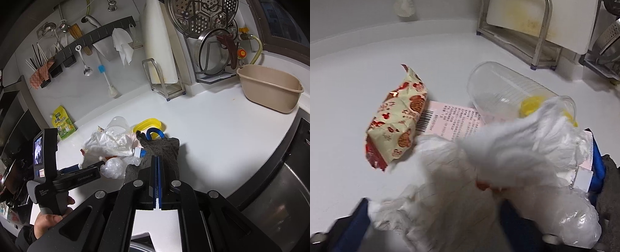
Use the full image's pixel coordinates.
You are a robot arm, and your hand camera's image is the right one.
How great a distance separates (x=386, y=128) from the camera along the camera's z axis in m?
0.129

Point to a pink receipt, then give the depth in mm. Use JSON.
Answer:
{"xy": [451, 120], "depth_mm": 182}

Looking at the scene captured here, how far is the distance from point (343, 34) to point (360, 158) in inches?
13.51

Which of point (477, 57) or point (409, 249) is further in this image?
point (477, 57)

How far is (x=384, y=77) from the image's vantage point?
255mm

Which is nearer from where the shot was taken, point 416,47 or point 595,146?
point 595,146

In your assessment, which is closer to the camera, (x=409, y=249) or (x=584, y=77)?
(x=409, y=249)

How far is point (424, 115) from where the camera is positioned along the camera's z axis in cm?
18.6

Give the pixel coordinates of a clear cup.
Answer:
(503, 93)

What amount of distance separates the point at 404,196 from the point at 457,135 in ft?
0.236

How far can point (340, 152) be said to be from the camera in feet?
0.485

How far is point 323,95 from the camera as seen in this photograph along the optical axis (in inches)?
8.27

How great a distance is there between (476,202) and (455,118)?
86 millimetres

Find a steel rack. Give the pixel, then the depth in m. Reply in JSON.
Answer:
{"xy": [546, 16], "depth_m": 0.275}

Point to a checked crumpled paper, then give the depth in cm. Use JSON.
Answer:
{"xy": [445, 209], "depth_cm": 11.8}

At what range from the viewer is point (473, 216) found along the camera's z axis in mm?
121

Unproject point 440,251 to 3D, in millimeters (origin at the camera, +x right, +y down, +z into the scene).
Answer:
(-14, 84, 104)

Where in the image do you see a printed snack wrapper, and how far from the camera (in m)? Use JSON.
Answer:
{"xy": [399, 120], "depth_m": 0.148}

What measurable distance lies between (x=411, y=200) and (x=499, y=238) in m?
0.072

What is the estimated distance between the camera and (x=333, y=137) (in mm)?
159

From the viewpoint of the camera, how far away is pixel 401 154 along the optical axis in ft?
0.469

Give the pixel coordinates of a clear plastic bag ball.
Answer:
[570,222]

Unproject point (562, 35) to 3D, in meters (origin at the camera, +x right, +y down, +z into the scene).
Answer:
(0.179, -0.165, 0.277)
